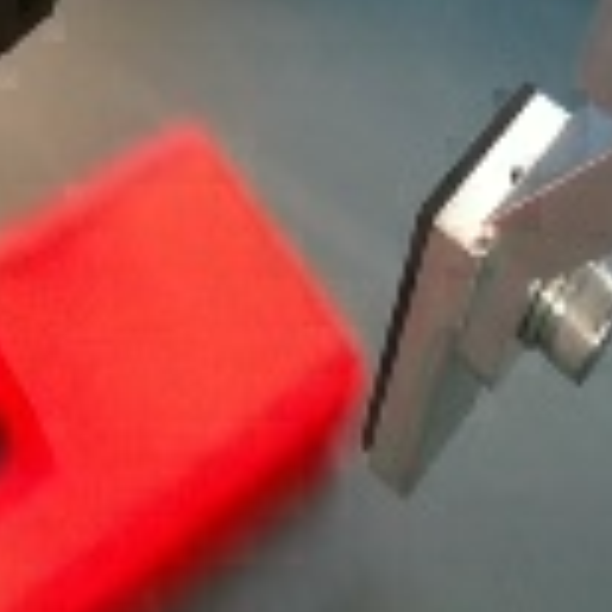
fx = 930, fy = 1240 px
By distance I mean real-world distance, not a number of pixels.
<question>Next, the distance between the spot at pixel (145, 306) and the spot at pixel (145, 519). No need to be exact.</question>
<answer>Roughly 3 cm</answer>
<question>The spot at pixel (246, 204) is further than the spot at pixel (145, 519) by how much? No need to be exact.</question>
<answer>Roughly 3 cm</answer>
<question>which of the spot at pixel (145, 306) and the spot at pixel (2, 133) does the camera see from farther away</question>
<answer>The spot at pixel (2, 133)</answer>
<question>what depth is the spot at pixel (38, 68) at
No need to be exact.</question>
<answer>Roughly 20 cm</answer>
